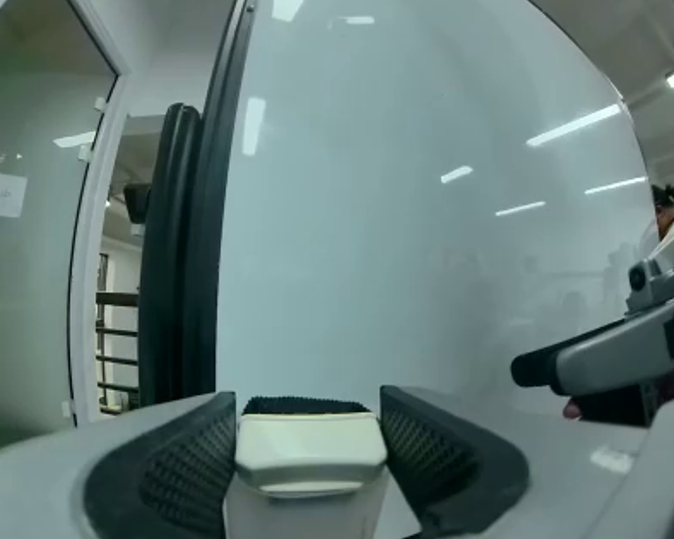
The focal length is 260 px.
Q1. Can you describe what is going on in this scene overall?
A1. A gripper with two dark, textured pads holds a pale block with a dark fuzzy layer in front of a large, glossy white board that reflects the ceiling lights. To the left are a black vertical frame, a frosted glass panel and a gap showing a railing. Part of another grey and black device is visible on the right.

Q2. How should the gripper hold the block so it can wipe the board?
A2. Firmly by its sides, dark fuzzy layer facing the board.

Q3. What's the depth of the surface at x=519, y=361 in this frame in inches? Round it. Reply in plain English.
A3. I'd say 7 in.

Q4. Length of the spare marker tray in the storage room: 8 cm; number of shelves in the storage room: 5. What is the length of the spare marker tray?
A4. The spare marker tray is 8 cm long.

